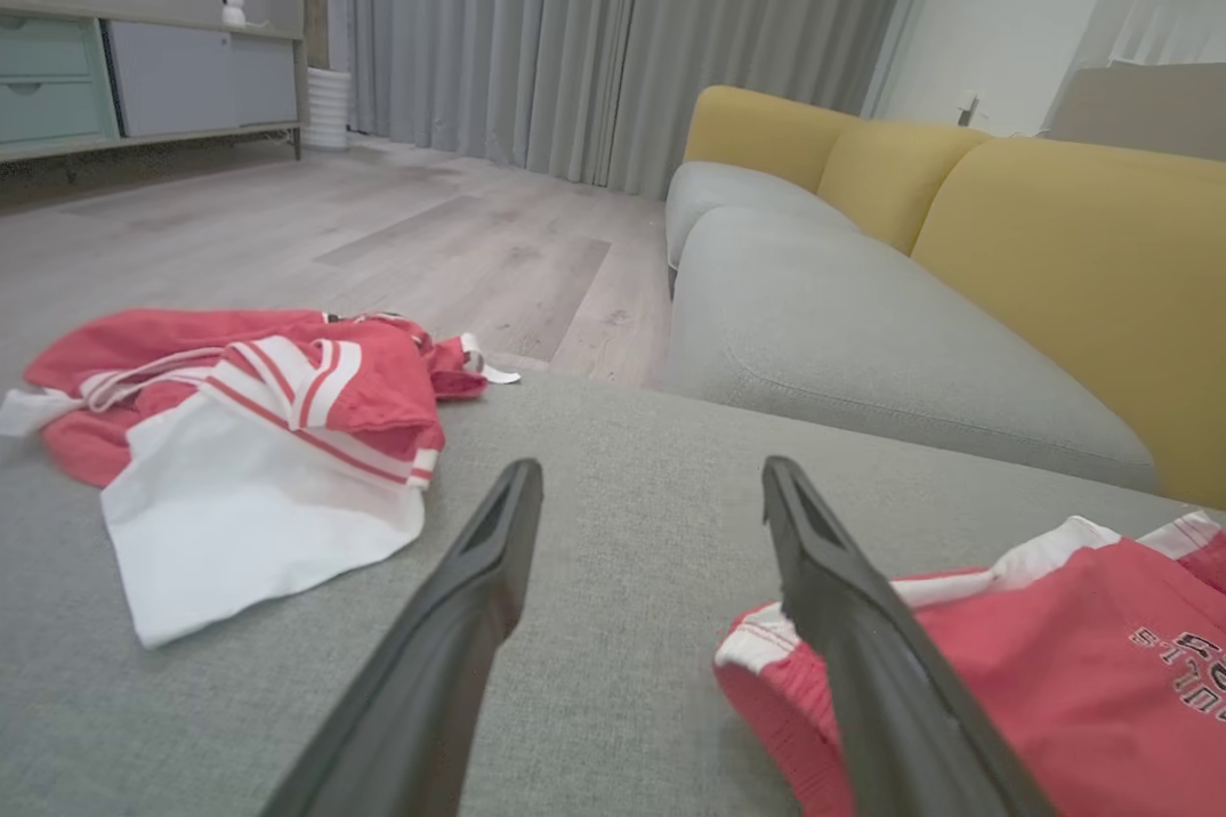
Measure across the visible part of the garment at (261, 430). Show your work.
True size ~ 20.6 cm
Endpoints: (102, 492), (475, 349)
Size in pixels = sqrt((475 - 102)**2 + (492 - 349)**2) = 399 px
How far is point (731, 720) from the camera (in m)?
0.198
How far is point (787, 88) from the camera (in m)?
3.173
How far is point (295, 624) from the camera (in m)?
0.199
